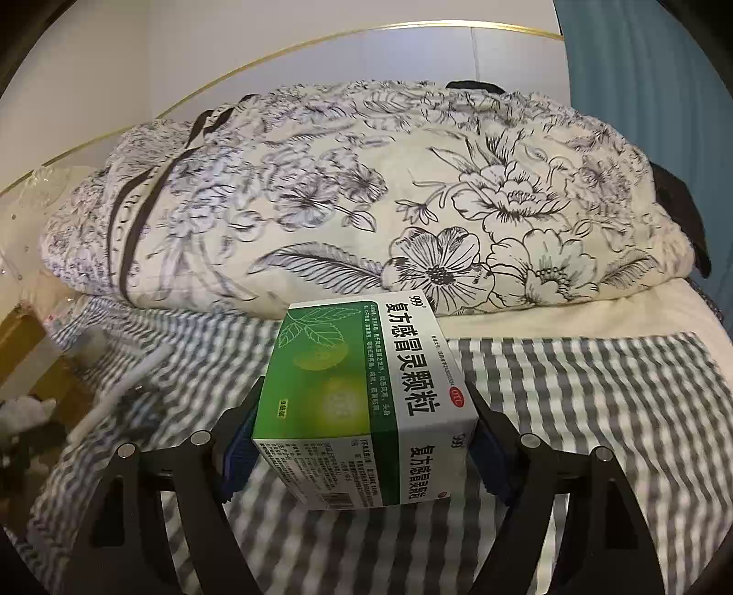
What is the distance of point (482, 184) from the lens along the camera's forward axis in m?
0.250

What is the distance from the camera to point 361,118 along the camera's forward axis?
1.100ft

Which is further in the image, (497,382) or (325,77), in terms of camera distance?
(325,77)

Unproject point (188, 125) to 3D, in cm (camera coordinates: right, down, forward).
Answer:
(-62.5, -64.2, 69.2)

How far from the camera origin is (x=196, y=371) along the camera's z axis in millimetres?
246

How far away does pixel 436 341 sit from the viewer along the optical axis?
0.368 ft

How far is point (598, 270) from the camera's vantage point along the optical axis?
220 millimetres

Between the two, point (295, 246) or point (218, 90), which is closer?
point (295, 246)

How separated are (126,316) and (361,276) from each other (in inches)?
15.55

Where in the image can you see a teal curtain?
[642,68]

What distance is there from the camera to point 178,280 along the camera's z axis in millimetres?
288

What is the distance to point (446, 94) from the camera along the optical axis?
1.199 feet

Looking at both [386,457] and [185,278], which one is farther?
[185,278]

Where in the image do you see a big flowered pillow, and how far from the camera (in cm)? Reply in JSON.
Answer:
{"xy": [366, 201], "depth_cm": 26.2}

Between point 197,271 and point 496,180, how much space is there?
13.45 inches

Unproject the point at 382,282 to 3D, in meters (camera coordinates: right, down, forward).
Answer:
(0.015, -0.022, 0.254)

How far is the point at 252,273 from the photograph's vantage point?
269 millimetres

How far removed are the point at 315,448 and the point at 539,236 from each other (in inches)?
10.16

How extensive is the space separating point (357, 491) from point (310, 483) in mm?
20
